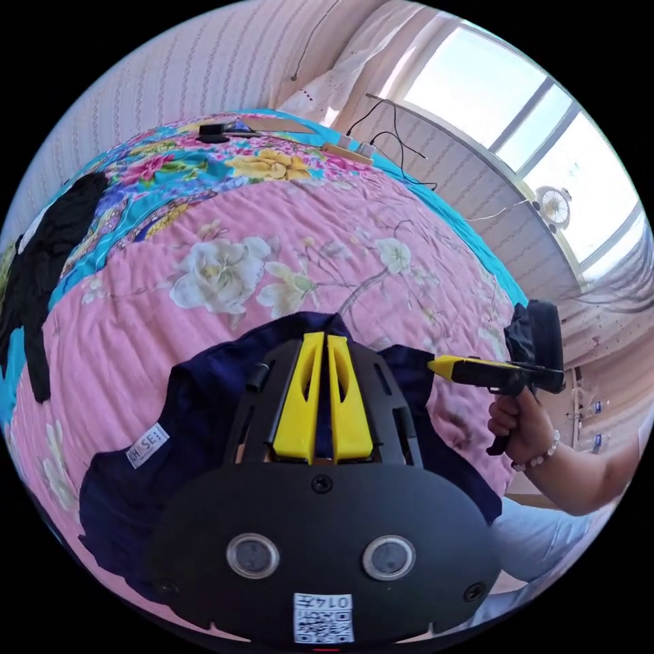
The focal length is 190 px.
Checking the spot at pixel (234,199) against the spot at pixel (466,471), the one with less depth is the spot at pixel (466,471).
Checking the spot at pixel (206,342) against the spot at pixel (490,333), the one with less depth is the spot at pixel (206,342).
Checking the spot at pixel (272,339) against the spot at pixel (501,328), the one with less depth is the spot at pixel (272,339).
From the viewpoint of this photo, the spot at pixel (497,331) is 39cm away.
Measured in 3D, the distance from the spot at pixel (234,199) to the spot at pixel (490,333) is 63cm.
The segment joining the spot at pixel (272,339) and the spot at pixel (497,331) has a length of 54cm.
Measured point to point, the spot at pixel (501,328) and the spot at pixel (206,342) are 65cm apart.
